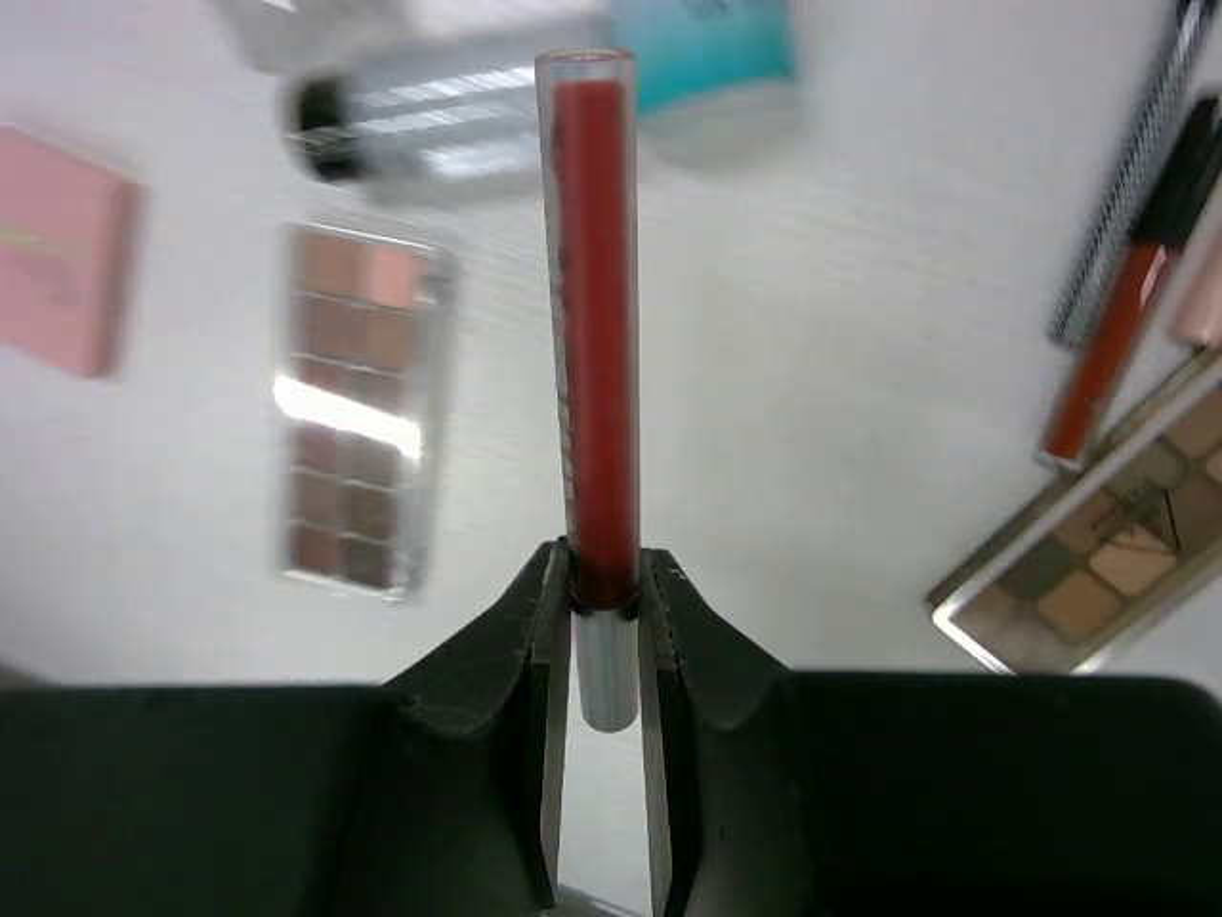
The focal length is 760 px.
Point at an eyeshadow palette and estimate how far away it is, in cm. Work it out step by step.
Position in the image: (358, 383)
Opposite edges: (339, 584), (374, 236)
Span in the image = √((374 - 339)² + (584 - 236)²) = 350 px
Physical span ≈ 12.7 cm
Distance = focal length · physical span / span in the image = 760 · 12.7 / 350 = 27.6 cm
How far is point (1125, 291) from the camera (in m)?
0.20
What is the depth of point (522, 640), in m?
0.09
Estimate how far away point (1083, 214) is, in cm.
20.4
